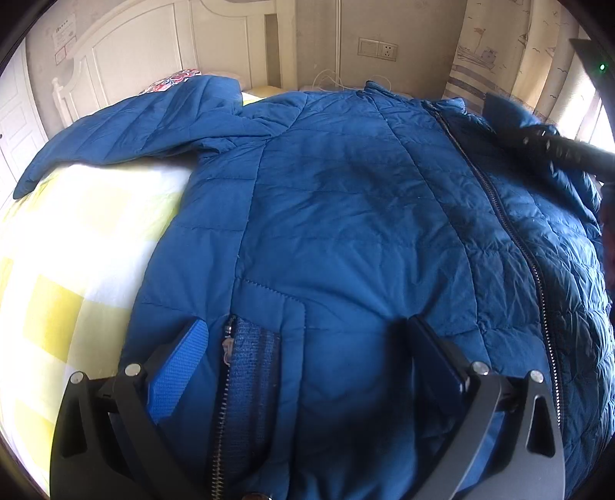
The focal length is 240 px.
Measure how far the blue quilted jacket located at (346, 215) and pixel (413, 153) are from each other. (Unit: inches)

4.7 inches

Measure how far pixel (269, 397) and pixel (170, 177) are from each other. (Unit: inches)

8.3 inches

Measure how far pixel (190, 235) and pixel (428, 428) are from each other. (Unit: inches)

6.3 inches

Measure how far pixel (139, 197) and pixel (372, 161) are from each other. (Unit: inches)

8.4 inches

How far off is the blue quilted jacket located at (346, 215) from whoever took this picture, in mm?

138 millimeters

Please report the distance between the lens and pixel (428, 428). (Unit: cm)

7.0 centimeters

